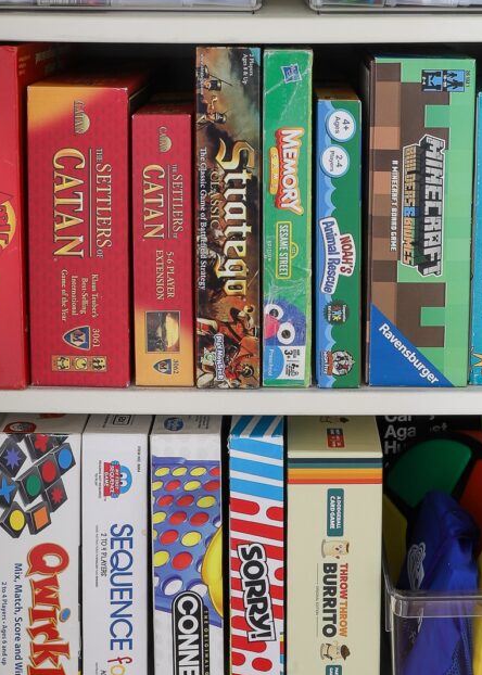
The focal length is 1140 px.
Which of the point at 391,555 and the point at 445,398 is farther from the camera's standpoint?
the point at 391,555

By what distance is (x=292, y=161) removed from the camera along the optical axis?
107 centimetres

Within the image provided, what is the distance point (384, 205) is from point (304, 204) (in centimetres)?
8

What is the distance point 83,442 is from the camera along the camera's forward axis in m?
1.15

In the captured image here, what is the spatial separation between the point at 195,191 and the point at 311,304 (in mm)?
157

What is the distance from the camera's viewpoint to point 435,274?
3.59ft

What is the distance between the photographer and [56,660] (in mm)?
1195

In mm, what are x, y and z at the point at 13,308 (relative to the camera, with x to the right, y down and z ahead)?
(-222, -28, 1117)

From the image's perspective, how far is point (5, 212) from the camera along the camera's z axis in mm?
1096

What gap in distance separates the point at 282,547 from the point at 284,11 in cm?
54

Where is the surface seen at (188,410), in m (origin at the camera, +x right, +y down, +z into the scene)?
(-0.05, 0.07, 1.13)

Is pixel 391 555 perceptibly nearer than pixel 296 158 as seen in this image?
No

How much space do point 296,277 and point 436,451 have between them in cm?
37

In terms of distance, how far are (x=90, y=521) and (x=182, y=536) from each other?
95 mm

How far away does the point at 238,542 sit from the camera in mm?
1159

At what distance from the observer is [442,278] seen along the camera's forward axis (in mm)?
1096

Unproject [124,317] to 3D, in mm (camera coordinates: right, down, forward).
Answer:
(-114, -20, 1119)

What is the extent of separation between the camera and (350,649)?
46.1 inches

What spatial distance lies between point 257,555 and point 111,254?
34cm

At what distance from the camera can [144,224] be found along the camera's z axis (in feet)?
3.60
